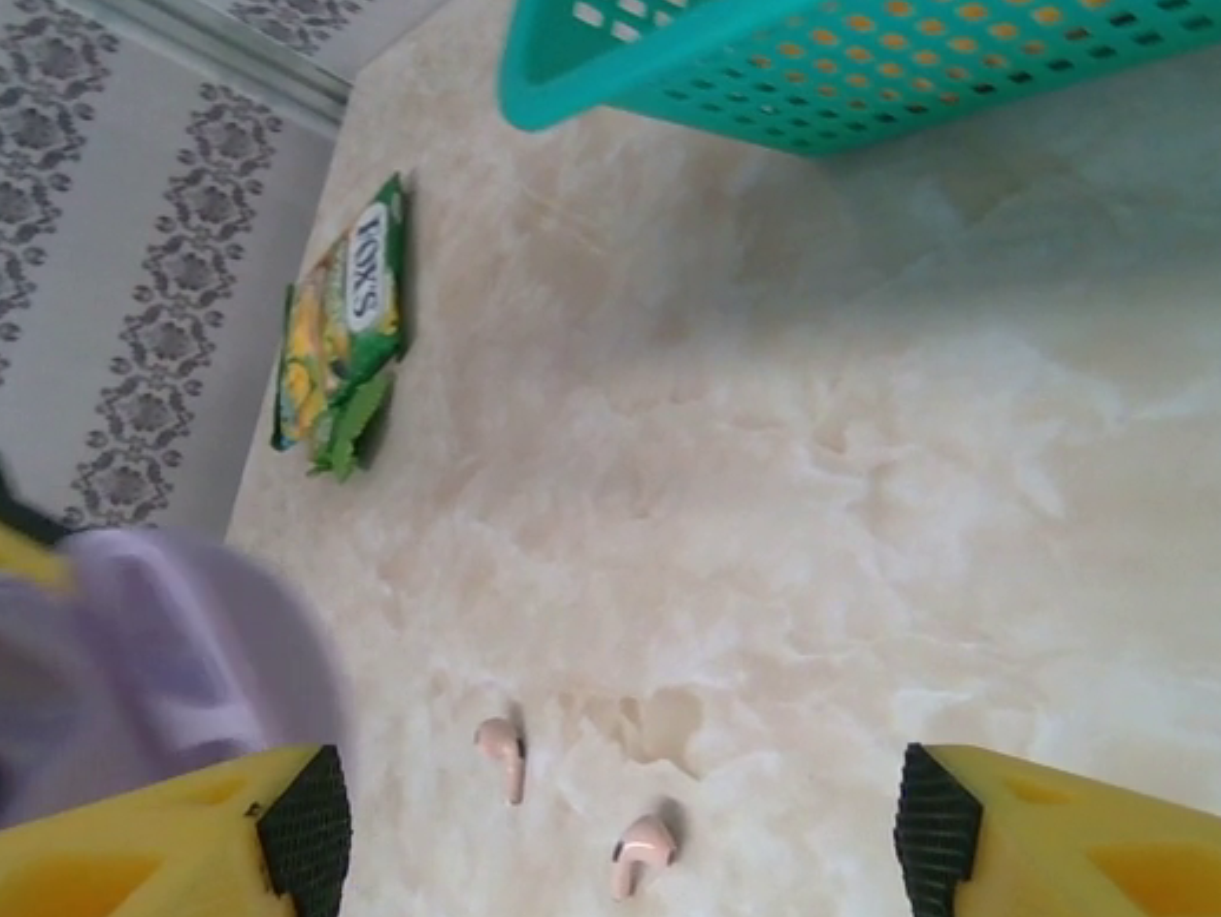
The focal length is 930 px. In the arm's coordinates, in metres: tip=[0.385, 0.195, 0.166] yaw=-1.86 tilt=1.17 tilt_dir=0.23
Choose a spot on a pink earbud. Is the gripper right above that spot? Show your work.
Pink earbud: pixel (503, 743)
Where the gripper would land: (1211, 847)
Gap right in the picture ~ -0.234 m
Gap up in the picture ~ 0.048 m
Picture right, in the arm's axes = (cos(yaw), sin(yaw)) = (cos(-1.86), sin(-1.86)) = (-0.285, -0.958)
Picture up, in the arm's axes = (-sin(yaw), cos(yaw)) = (0.958, -0.285)
Move = gap right * picture right + gap up * picture up = -0.234 * (-0.285, -0.958) + 0.048 * (0.958, -0.285) = (0.113, 0.210) m
New position = tip + move = (0.385, 0.195) + (0.113, 0.210) = (0.498, 0.405) m
Length of the move = sqrt(0.113**2 + 0.210**2) = 0.238 m
Lined up (within 0.02 m)? 0.238 >= 0.02, so no
